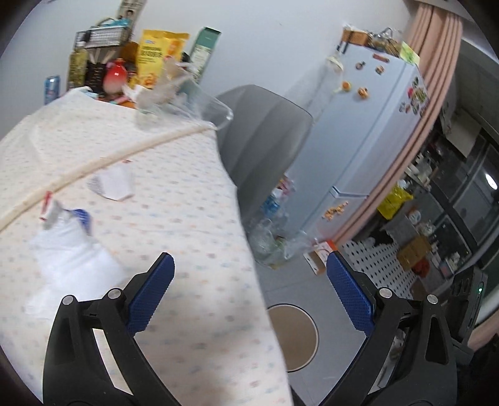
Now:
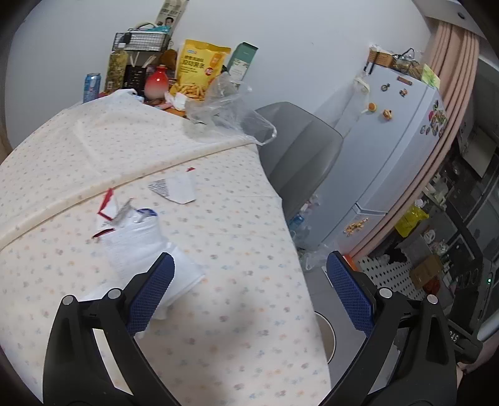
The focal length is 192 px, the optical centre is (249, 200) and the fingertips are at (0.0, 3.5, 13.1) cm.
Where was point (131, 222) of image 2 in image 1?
[59, 225]
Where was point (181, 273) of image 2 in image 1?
[104, 276]
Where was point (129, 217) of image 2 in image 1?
[60, 219]
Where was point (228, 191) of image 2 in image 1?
[171, 182]
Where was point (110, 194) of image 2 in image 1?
[48, 197]
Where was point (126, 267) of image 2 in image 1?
[54, 272]
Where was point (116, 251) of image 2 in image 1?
[46, 255]
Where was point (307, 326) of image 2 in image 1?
[257, 336]
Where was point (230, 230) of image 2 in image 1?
[167, 225]
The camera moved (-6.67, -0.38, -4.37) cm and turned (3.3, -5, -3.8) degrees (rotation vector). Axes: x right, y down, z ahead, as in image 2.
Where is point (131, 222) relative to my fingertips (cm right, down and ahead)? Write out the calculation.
Same point in image 1: (59, 225)
Lens distortion: too large to triangulate
Estimated depth ≈ 20.6 cm
Right of the camera ≈ -14.7 cm
Down from the camera ≈ 2.8 cm
Offset = (right, down, depth) - fingertips = (-14.7, 2.8, 20.6) - (0.0, 3.5, 13.1) = (-14.7, -0.7, 7.5) cm
Is that point where the fingertips would close? no
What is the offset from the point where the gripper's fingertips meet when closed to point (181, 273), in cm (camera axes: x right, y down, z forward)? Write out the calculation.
Same point in image 1: (104, 276)
Lens distortion: too large to triangulate
Estimated depth ≈ 21.2 cm
Right of the camera ≈ -8.3 cm
Down from the camera ≈ 8.9 cm
Offset = (right, down, depth) - fingertips = (-8.3, 8.9, 21.2) - (0.0, 3.5, 13.1) = (-8.3, 5.4, 8.1) cm
Is that point where the fingertips would close? no
